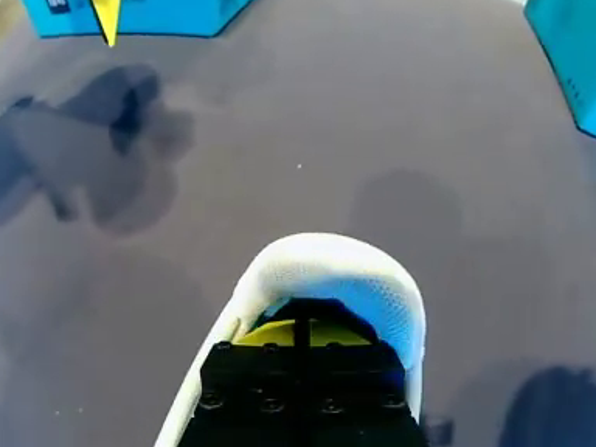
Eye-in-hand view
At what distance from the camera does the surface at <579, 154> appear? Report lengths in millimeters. 228 millimeters
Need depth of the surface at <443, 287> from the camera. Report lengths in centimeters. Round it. 18 centimeters
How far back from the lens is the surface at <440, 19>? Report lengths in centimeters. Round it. 32 centimeters
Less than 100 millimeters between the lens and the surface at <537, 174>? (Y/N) N
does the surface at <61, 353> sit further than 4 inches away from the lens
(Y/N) Y
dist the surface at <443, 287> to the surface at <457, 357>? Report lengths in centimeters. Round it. 4 centimeters
